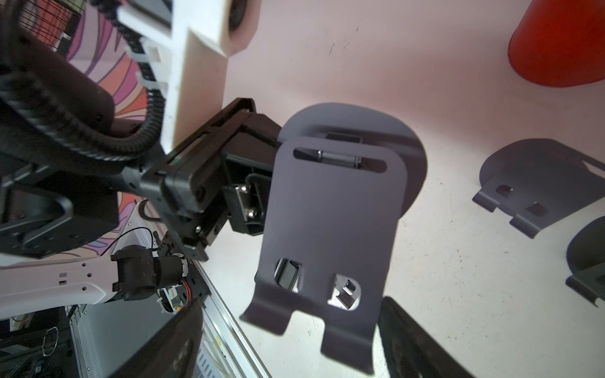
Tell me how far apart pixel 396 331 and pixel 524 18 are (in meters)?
0.348

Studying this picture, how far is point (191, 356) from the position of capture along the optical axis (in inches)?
3.33

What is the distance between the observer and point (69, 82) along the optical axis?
11.4 cm

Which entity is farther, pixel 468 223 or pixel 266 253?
pixel 468 223

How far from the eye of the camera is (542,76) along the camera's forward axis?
24.2cm

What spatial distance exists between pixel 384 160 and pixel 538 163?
208 millimetres

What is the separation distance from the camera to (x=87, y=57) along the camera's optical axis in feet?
1.469

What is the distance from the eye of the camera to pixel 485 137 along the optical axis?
0.268 metres

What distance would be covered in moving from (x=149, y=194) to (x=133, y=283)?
37.6 cm

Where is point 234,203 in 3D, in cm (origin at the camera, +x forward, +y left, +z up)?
(13.6, 3.7, -0.9)

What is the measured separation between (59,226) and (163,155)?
0.325 feet

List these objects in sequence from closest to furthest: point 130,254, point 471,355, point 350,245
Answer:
point 350,245, point 471,355, point 130,254

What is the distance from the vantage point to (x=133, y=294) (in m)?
0.379

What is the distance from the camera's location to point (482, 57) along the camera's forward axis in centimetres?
28.2

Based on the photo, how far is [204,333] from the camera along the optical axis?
438 millimetres

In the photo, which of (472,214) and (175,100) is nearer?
(175,100)

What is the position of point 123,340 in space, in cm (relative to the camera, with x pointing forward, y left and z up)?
(57.4, 45.6, -38.5)

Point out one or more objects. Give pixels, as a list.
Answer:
- phone stand [330,222]
